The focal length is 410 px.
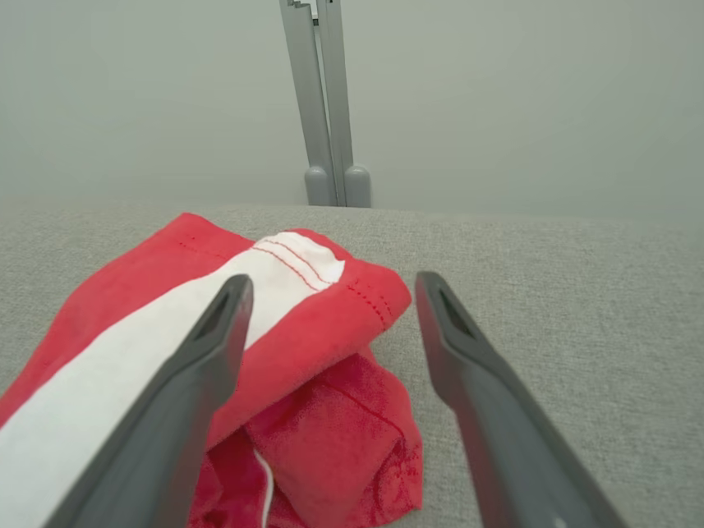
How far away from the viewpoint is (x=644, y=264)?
263mm

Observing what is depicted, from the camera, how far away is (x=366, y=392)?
0.523 ft

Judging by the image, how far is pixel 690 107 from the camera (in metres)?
0.50

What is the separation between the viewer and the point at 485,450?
7.0 cm

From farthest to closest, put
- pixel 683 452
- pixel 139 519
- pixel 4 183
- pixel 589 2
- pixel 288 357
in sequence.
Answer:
pixel 4 183 > pixel 589 2 > pixel 683 452 > pixel 288 357 > pixel 139 519

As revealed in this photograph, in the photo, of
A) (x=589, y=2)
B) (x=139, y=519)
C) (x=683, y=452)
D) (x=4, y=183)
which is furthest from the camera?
(x=4, y=183)

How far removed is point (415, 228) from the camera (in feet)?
1.03

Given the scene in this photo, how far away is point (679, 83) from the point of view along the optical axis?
0.48 m

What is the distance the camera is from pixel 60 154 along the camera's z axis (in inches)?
28.30

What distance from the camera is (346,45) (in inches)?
20.49

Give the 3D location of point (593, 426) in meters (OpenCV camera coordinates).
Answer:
(0.104, 0.070, 0.183)

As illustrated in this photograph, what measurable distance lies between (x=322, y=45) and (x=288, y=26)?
5.0cm

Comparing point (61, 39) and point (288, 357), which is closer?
point (288, 357)

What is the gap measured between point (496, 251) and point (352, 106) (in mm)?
376

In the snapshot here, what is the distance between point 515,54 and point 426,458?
0.49m

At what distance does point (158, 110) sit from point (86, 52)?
0.13m

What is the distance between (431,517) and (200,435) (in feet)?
0.40

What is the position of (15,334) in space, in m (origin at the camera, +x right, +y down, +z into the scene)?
(-0.219, 0.046, 0.245)

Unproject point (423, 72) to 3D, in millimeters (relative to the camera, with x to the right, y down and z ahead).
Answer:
(93, -248, 526)

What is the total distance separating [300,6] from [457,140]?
0.28 meters

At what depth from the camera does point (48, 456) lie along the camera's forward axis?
0.09 meters

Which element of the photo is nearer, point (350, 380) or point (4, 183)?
point (350, 380)
